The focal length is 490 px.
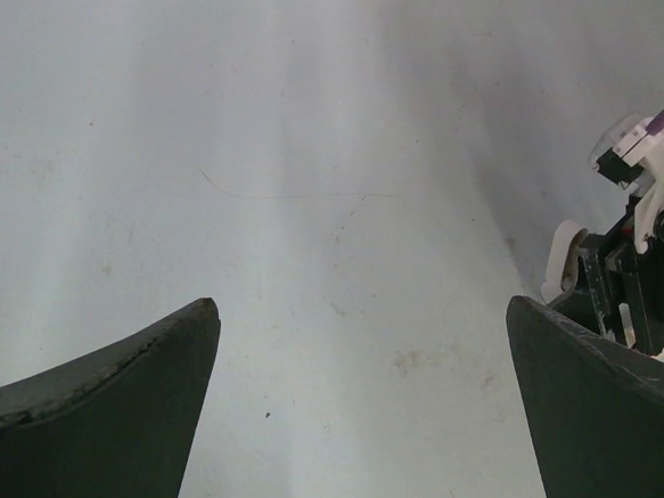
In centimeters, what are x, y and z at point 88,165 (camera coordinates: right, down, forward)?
(-18.9, -6.5, 39.5)

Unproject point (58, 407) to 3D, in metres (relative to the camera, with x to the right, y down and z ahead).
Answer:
(-0.040, 0.024, 0.076)

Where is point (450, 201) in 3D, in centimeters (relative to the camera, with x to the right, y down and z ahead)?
(10.7, -4.3, 43.5)

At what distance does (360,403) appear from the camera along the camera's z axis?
0.35m

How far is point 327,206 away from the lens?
0.41 meters

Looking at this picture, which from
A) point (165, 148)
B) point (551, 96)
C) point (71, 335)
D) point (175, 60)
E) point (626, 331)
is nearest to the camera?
point (626, 331)

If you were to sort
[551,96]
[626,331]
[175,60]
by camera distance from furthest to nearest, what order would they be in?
[551,96] > [175,60] > [626,331]

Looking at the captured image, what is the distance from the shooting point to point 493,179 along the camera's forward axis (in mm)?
452

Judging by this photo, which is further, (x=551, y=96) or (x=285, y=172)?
(x=551, y=96)

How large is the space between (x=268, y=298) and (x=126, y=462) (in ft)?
0.92

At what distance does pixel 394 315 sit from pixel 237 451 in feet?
0.49

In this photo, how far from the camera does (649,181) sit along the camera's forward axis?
0.911 feet

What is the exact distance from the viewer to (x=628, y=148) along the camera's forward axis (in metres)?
0.27

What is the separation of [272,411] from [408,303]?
0.13m

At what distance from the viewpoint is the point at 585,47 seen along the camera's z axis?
1.813ft

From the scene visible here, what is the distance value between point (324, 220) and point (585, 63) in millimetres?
379

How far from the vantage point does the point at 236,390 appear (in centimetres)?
34.6

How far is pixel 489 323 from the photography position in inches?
15.49

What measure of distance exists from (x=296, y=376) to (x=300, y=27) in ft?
1.11

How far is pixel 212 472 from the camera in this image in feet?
1.06

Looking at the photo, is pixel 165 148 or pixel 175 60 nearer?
pixel 165 148

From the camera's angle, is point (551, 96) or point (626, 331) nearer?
point (626, 331)

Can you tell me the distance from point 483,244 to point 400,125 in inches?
5.39
